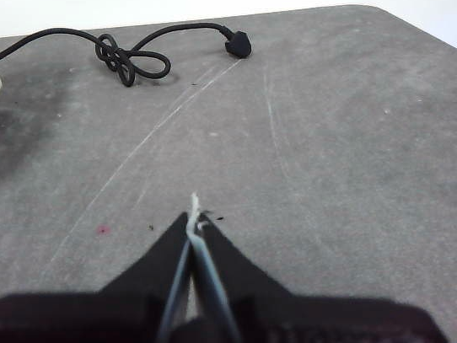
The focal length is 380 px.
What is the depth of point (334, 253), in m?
0.25
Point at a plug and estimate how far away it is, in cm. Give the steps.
Pixel: (239, 45)
Edge pixels: (231, 37), (248, 54)
Size in pixels = √((248 − 231)² + (54 − 37)²) = 24 px
Real size ≈ 3.4 cm
Distance = focal length × real size ÷ size in pixels = 380 × 3.4 ÷ 24 = 53.8 cm
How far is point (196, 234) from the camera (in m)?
0.11
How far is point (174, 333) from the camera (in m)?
0.09
